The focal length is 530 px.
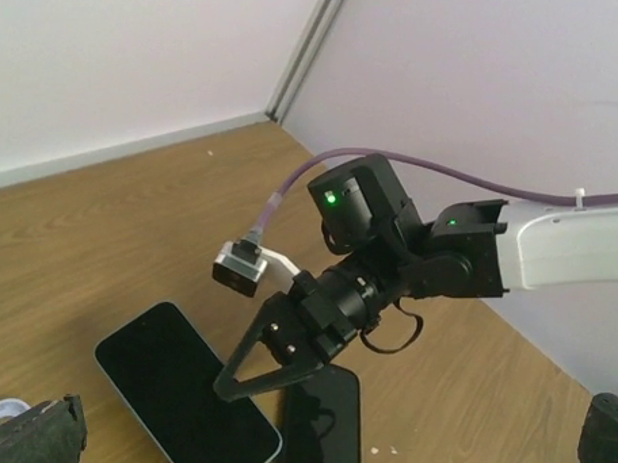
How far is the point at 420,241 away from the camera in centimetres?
43.5

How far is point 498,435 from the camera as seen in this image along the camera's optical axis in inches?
23.03

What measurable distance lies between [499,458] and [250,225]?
1.269ft

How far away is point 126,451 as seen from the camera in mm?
399

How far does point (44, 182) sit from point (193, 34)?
24.3 centimetres

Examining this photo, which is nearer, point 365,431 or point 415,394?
point 365,431

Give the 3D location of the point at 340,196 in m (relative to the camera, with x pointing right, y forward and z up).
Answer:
(0.026, 0.432, 0.028)

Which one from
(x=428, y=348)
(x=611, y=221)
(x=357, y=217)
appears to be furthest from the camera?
(x=428, y=348)

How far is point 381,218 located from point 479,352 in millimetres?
337

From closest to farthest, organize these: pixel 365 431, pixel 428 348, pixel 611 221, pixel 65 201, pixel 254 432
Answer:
1. pixel 611 221
2. pixel 254 432
3. pixel 365 431
4. pixel 65 201
5. pixel 428 348

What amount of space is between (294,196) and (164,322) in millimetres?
360

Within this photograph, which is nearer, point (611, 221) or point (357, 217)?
point (611, 221)

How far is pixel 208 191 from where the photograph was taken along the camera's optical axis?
0.664m

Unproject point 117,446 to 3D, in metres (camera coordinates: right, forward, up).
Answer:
(-0.144, 0.399, -0.161)

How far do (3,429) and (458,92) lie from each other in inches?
30.00

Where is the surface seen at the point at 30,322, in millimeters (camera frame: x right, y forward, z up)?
(-228, 438, -75)

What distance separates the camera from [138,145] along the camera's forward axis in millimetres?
681

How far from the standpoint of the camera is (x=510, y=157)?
747 millimetres

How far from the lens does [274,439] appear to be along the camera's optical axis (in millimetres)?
406

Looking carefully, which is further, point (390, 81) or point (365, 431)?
point (390, 81)

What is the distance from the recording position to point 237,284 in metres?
0.450

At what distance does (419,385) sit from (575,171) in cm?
36.6

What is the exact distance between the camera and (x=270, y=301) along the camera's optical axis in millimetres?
414
